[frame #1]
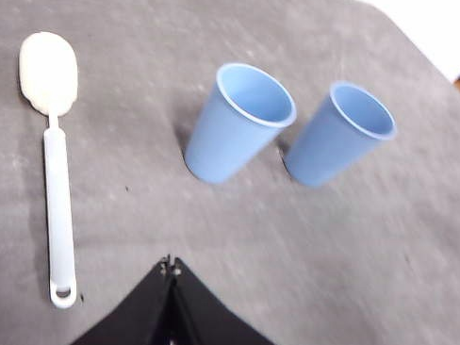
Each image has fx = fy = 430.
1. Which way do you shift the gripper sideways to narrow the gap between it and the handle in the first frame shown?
Left
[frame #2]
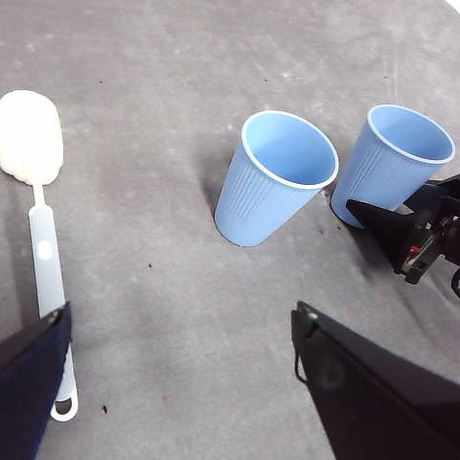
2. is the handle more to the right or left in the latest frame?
Left
